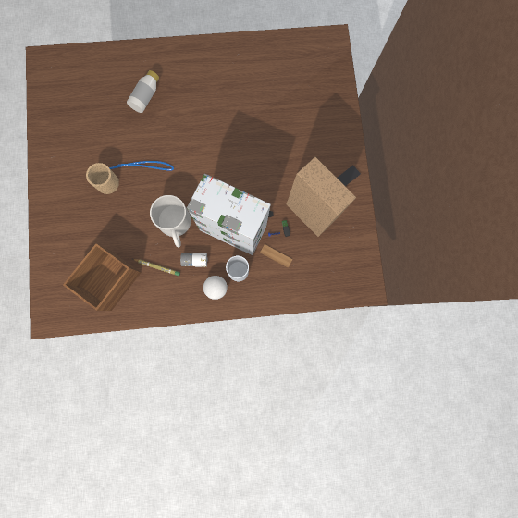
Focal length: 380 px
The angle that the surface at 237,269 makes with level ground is 1 degree.
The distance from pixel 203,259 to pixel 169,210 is 16 cm.
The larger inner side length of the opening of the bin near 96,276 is 11 cm.
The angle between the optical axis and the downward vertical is 8 degrees.
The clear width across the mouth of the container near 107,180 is 5 cm.
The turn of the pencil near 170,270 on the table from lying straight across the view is 18 degrees.
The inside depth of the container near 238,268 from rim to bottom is 8 cm.
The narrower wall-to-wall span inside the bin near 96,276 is 9 cm.
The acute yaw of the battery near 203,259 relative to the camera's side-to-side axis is 0 degrees.
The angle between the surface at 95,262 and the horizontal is 89 degrees.
